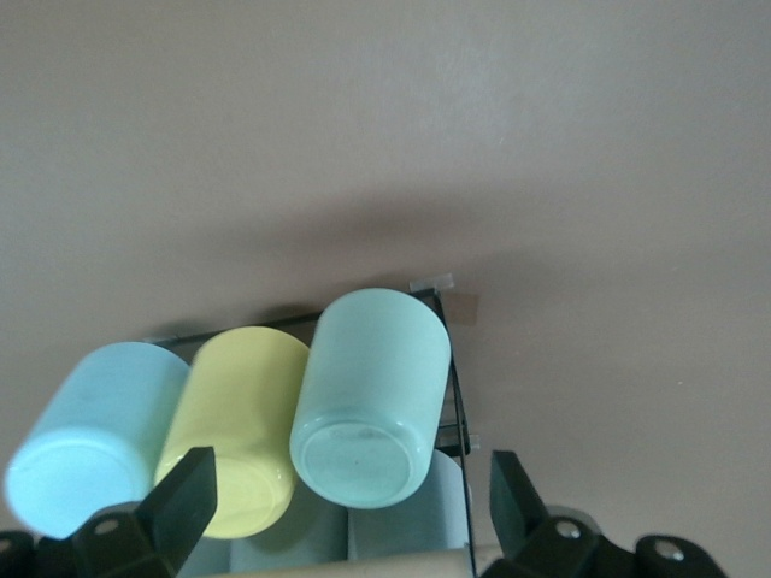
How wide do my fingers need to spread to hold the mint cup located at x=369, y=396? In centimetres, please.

6.2

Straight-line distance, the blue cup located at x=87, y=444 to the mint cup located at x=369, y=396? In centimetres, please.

12.8

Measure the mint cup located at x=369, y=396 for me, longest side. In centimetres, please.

10.1

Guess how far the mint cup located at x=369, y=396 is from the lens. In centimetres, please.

18.7

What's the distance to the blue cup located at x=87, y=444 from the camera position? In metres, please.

0.203

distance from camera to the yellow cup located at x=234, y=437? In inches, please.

7.6

